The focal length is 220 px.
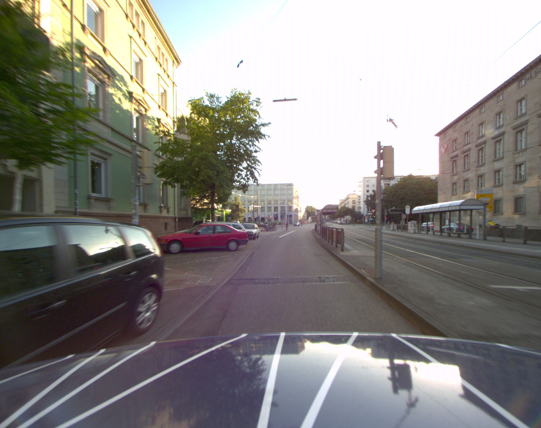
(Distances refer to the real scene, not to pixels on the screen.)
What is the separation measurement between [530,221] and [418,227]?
13.8 metres

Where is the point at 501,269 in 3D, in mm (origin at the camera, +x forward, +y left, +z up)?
(6748, -7871, -1878)

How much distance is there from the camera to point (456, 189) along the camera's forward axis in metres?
39.5

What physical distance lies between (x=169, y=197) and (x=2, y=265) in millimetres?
18069

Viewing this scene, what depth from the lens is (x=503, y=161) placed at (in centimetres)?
2843

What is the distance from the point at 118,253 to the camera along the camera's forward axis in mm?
2779

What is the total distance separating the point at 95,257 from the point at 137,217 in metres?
12.5

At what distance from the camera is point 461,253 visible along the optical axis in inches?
411

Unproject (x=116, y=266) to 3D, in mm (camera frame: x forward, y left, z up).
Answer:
(2668, 1832, -633)

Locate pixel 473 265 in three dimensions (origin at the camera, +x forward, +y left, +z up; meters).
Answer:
(7.39, -7.52, -1.91)

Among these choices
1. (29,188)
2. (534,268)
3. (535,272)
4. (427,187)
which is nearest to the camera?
(535,272)

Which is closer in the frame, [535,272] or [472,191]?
[535,272]

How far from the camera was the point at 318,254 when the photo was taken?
34.5 feet

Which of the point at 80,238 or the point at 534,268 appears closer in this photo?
the point at 80,238

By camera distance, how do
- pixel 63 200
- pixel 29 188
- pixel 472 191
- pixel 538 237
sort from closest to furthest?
1. pixel 29 188
2. pixel 63 200
3. pixel 538 237
4. pixel 472 191

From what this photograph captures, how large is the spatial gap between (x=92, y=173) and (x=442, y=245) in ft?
69.4

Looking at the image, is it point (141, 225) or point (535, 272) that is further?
point (141, 225)

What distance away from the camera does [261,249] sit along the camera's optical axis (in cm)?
1309

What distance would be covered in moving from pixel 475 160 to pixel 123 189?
47909mm

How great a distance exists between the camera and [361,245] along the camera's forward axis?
14257 mm

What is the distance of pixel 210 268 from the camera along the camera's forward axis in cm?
785

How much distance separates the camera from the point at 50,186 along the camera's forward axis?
8.90m

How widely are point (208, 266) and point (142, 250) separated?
16.3 ft
